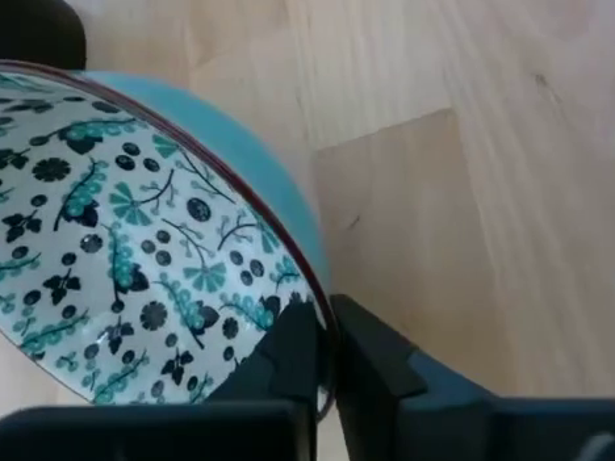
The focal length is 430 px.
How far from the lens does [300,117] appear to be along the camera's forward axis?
149mm

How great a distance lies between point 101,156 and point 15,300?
59 mm

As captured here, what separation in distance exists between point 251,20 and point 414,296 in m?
0.118

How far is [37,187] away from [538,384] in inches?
6.24

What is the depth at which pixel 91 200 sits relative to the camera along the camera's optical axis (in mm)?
140

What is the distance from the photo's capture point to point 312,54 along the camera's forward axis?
14.9cm

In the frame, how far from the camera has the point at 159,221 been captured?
14.4cm

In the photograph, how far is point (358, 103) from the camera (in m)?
0.141

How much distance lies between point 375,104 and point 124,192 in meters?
0.088

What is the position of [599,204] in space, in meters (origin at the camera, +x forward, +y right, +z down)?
(0.112, 0.074, -0.007)

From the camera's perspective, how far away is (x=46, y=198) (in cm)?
13.5

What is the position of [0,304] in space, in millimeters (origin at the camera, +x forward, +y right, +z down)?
(135, -104, 25)

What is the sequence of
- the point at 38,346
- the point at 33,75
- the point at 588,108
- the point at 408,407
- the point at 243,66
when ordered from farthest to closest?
1. the point at 243,66
2. the point at 38,346
3. the point at 588,108
4. the point at 33,75
5. the point at 408,407

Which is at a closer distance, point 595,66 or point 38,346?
point 595,66

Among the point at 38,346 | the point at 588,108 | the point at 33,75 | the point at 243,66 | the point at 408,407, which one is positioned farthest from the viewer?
the point at 243,66

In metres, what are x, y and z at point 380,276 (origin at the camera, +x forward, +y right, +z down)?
(0.132, 0.022, 0.014)

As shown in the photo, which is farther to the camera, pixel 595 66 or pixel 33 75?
pixel 595 66

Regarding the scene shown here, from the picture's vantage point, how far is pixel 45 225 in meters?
0.139

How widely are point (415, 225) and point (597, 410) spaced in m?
0.095

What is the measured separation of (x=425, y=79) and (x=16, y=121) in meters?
0.121

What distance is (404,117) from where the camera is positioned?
134 millimetres

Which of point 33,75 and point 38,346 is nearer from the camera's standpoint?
point 33,75

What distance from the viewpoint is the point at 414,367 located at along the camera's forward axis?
69 mm
